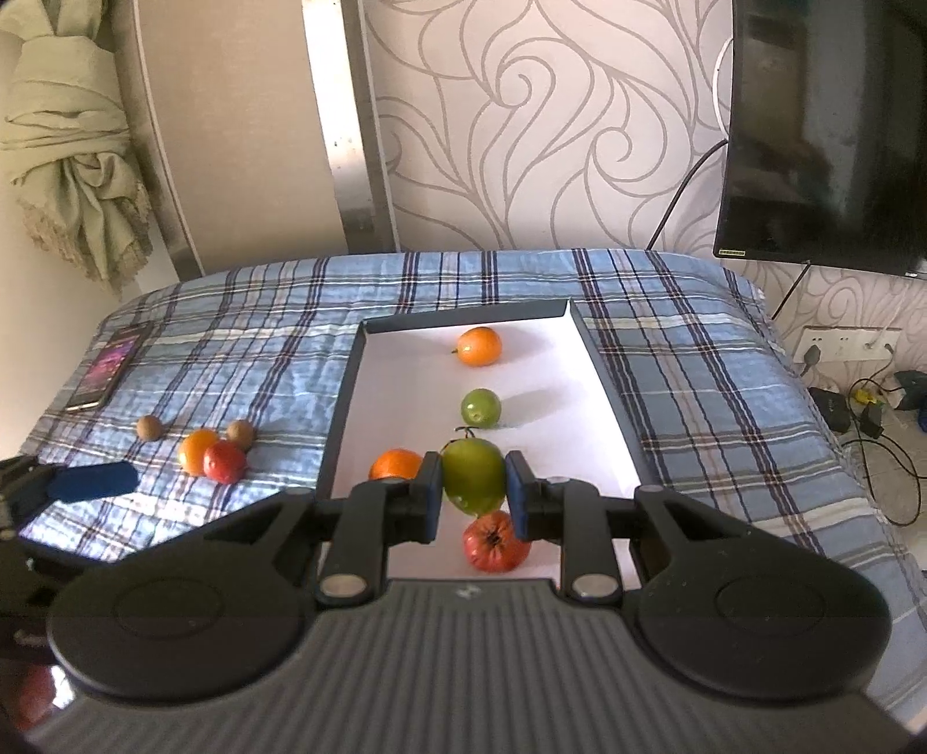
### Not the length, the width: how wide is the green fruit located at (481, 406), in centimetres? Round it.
Approx. 3 cm.

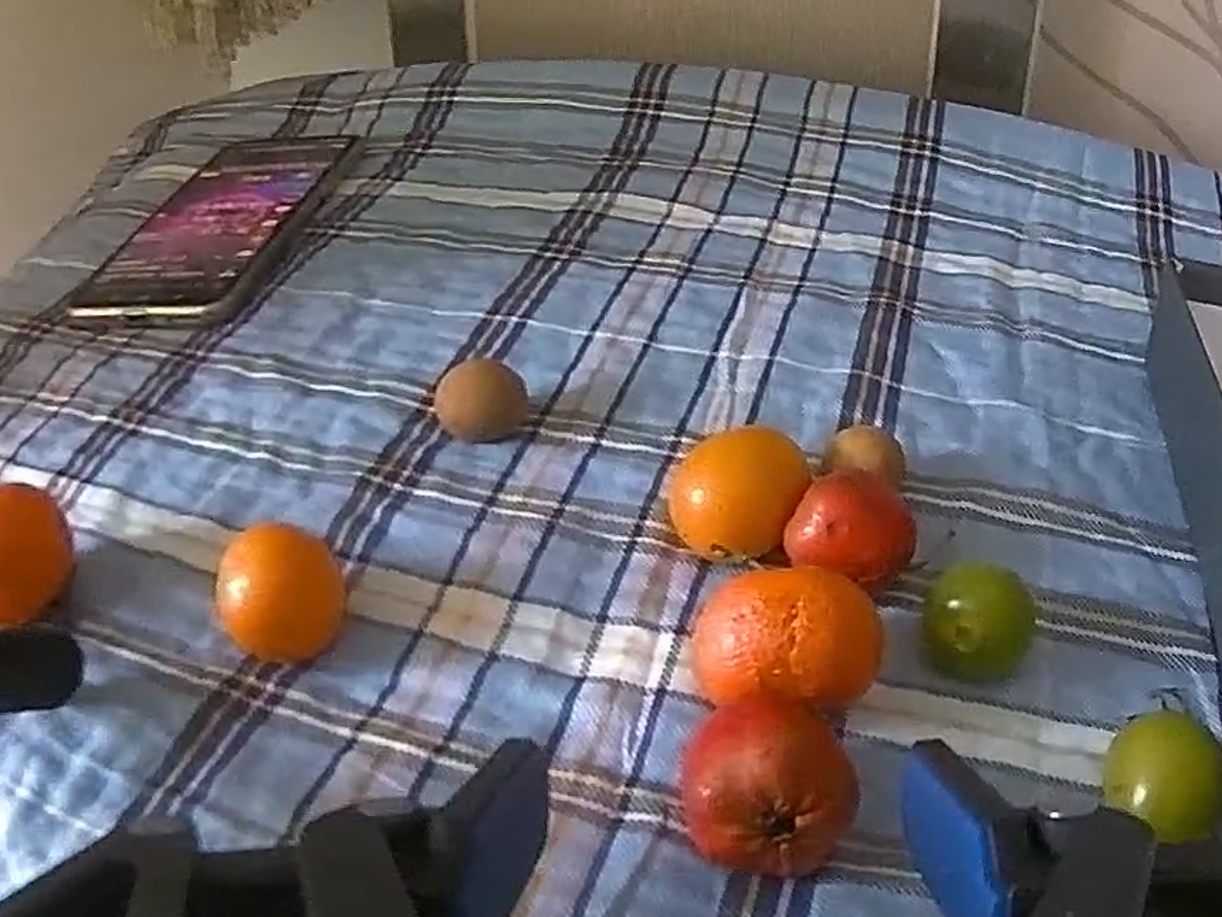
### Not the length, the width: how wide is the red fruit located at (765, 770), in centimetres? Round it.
Approx. 3 cm.

